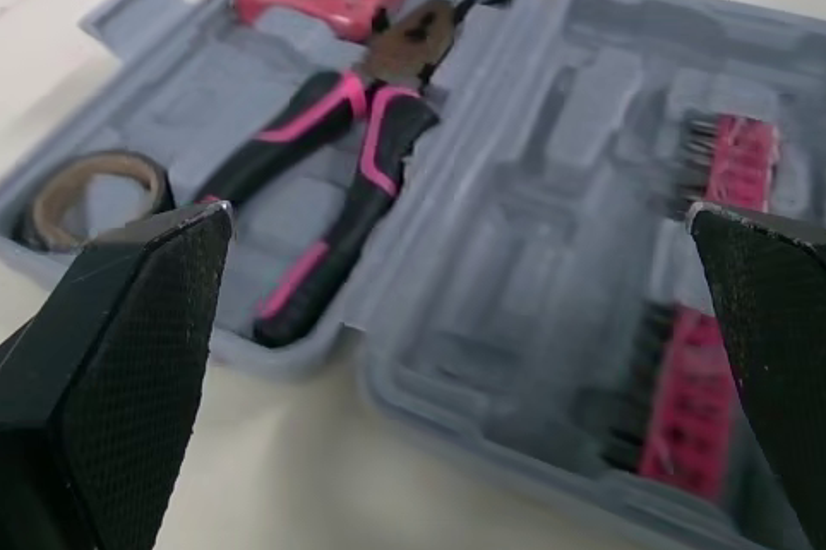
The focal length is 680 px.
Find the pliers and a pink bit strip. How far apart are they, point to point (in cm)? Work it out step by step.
Pliers: pixel (383, 88), depth ~ 23.5 cm
Pink bit strip: pixel (317, 251), depth ~ 18.8 cm
Difference across the image ~ 5.4 cm
Depth difference = 23.5 - 18.8 = 4.7 cm
Distance = sqrt(difference across the image**2 + depth difference**2) = sqrt(5.4**2 + 4.7**2) = 7.2 cm
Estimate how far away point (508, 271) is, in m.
0.191
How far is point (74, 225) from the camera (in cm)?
20.6
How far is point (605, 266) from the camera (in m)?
0.193
